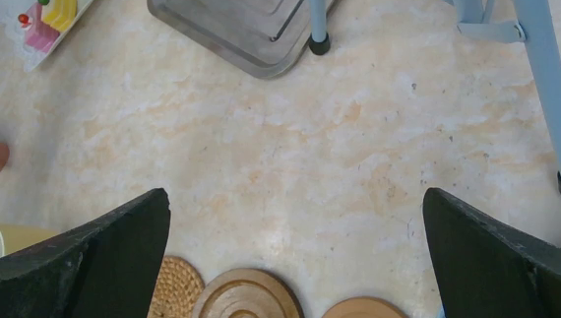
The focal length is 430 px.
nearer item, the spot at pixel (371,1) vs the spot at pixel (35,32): the spot at pixel (371,1)
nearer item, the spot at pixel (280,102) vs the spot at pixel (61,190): the spot at pixel (280,102)
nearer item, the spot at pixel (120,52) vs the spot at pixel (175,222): the spot at pixel (175,222)
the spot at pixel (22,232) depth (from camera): 431 mm
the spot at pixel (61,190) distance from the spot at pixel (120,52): 190 mm
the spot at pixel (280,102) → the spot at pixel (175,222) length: 165 mm
